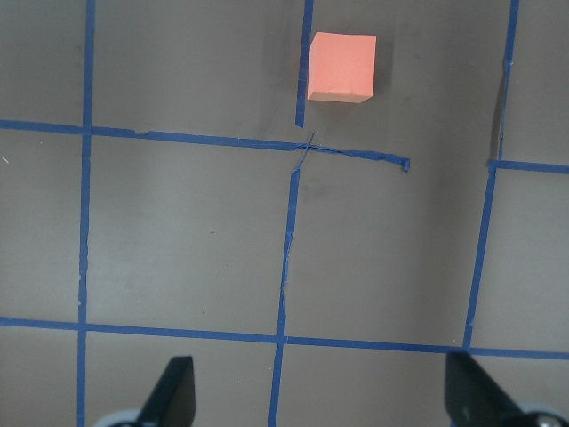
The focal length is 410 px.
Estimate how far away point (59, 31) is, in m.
0.460
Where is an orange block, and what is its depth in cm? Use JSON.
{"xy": [342, 58], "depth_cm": 41.7}
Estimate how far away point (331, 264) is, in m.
0.507
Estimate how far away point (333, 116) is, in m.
0.484
